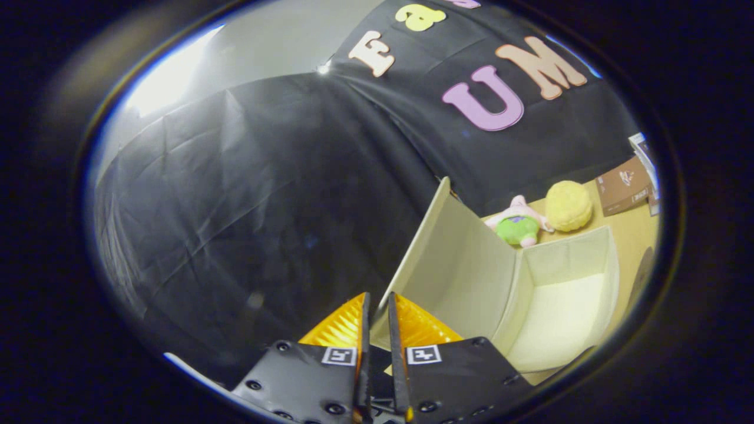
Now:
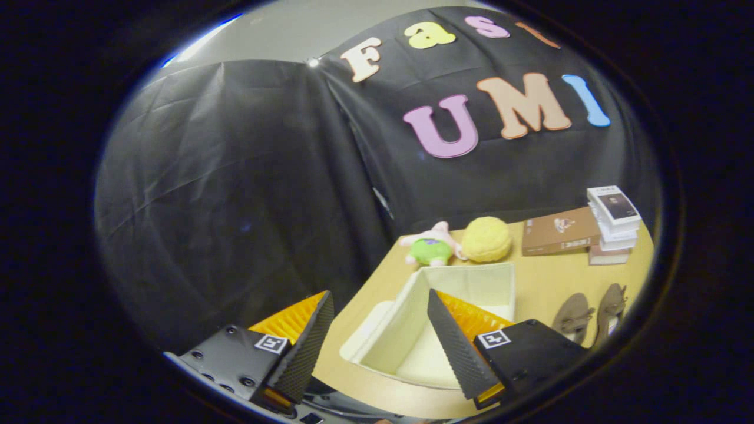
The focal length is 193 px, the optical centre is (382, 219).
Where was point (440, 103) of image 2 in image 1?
[473, 78]
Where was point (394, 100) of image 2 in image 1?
[425, 84]
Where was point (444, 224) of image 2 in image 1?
[520, 197]
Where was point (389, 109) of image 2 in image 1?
[423, 95]
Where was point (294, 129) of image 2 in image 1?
[338, 134]
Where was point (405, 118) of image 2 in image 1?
[444, 99]
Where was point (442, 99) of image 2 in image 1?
[472, 73]
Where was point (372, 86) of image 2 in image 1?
[396, 77]
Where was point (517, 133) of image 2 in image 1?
[555, 93]
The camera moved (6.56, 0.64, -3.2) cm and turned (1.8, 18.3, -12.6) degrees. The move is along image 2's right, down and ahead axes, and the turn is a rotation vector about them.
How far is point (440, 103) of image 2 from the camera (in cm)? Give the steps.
In image 1: (473, 78)
Lens distortion: too large to triangulate
Depth by eye ~ 70.6 cm
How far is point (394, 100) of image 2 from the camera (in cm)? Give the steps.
In image 1: (425, 84)
Lens distortion: too large to triangulate
Depth by eye ~ 80.3 cm
